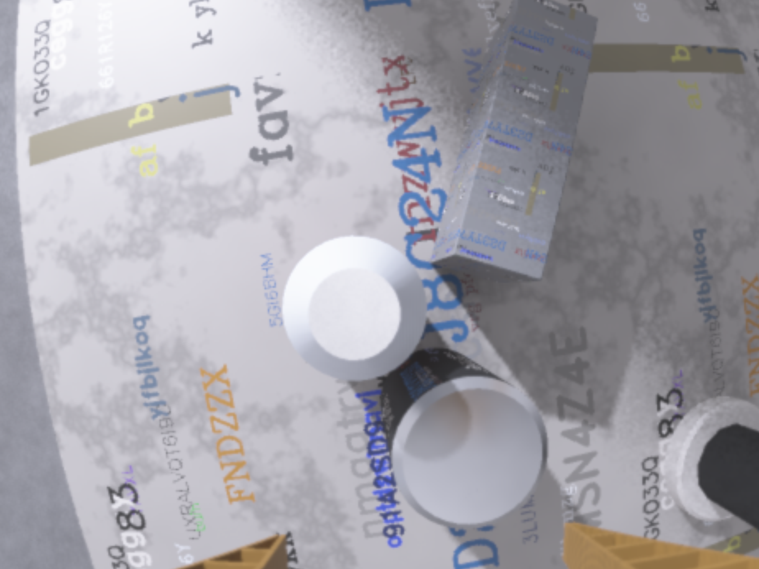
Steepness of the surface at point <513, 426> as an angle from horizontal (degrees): 0
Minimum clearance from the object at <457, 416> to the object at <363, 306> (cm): 1.4
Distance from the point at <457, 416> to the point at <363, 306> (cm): 6.6
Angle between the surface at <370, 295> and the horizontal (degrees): 0
